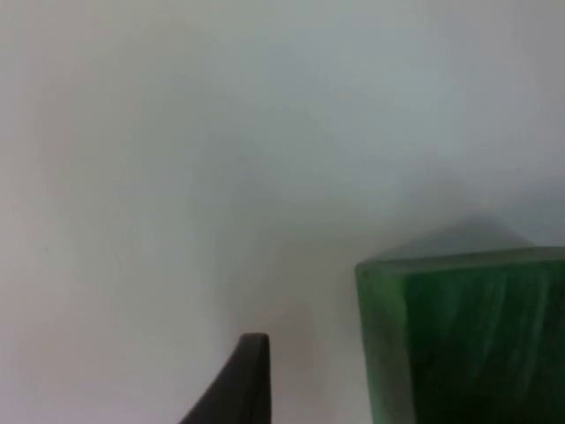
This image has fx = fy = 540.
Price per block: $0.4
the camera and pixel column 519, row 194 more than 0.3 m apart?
No.

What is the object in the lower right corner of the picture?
It is a green block with straight edges.

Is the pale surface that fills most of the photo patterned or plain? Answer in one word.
Plain

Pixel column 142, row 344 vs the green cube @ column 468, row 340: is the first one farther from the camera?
Yes.

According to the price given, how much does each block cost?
Each block costs $0.4.

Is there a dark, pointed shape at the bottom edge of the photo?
Yes, a dark, pointed shape sticks up from the bottom edge.

